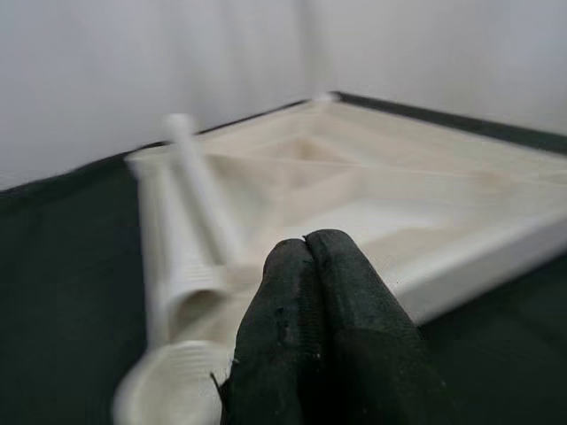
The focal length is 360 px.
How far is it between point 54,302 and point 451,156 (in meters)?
0.382

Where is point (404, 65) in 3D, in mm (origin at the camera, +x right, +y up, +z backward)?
(280, 354, -871)

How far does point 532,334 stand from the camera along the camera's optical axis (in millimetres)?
201

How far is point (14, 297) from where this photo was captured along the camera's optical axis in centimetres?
33.9

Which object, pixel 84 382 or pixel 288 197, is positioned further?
pixel 288 197

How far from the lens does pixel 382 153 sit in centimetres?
39.4

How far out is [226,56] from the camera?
745mm

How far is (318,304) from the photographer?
68 millimetres

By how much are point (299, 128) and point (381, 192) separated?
22.3 cm

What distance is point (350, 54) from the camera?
820mm

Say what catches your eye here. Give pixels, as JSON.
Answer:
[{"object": "leg", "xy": [205, 204]}]

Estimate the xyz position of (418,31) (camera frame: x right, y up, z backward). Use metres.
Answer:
(0.306, 0.425, -0.847)

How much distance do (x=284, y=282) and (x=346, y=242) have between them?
0.073 ft

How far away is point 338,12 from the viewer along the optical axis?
2.550 ft

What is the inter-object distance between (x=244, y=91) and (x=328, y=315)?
0.779 metres

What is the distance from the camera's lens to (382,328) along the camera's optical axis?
61 mm

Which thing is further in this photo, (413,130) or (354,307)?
(413,130)
